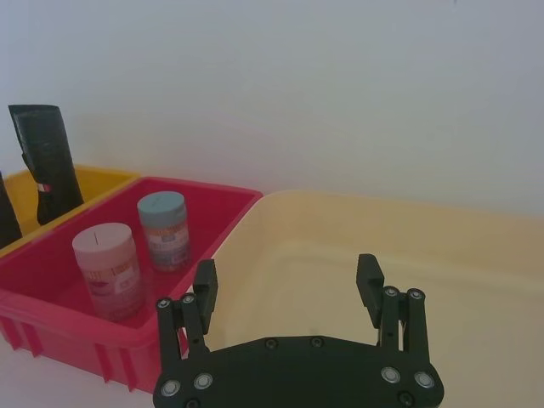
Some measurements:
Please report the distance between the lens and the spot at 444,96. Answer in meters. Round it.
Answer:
0.33 meters.
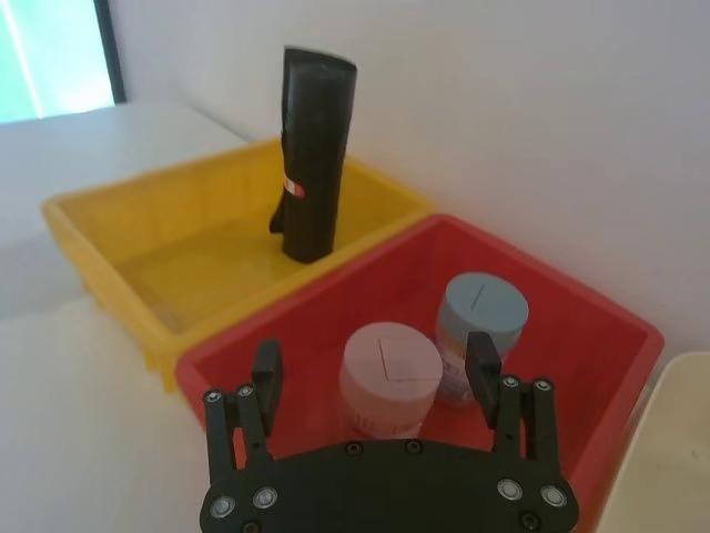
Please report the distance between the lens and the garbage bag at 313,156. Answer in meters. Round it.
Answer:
0.31 meters.
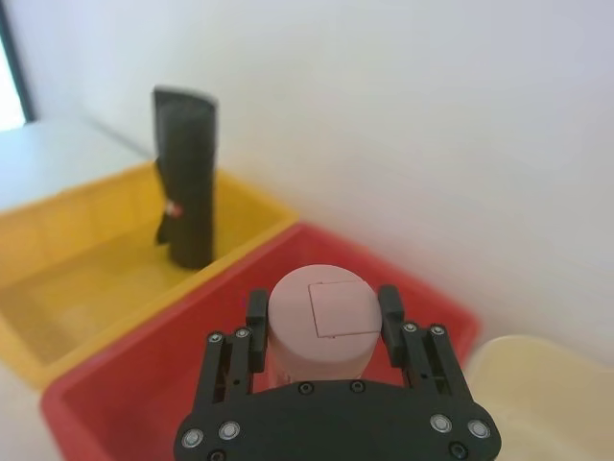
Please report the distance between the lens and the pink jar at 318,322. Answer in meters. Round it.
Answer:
0.16 meters.
